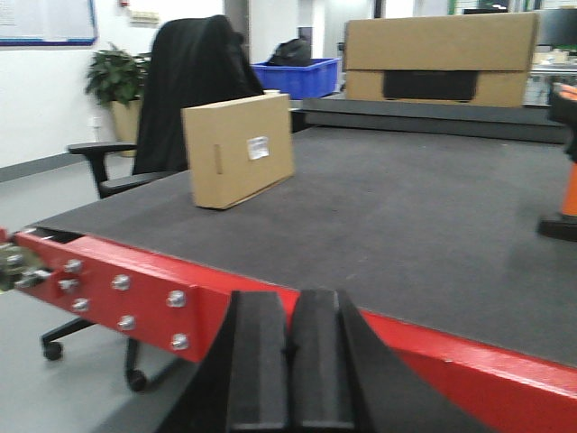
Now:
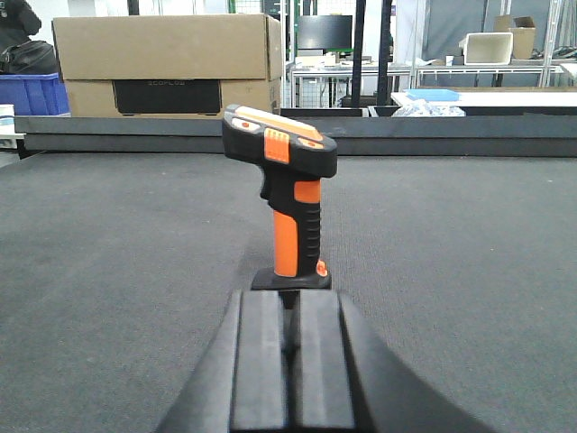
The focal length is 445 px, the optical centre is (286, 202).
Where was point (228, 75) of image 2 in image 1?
[489, 67]
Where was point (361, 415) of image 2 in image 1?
on the gripper
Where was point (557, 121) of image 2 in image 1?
out of view
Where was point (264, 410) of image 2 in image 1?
moved
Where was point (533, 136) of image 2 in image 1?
out of view
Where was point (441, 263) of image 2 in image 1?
out of view
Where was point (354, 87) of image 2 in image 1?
out of view
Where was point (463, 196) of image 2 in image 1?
out of view
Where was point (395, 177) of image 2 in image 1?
out of view
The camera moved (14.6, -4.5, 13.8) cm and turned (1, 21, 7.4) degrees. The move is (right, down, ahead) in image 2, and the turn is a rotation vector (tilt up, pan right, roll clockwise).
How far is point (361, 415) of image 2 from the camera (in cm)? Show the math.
Same point in image 1: it moves with the camera, so can't triangulate
Depth ≈ 7.0 cm
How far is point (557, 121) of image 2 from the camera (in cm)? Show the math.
Same point in image 1: out of view, so can't triangulate
Depth ≈ 90.6 cm
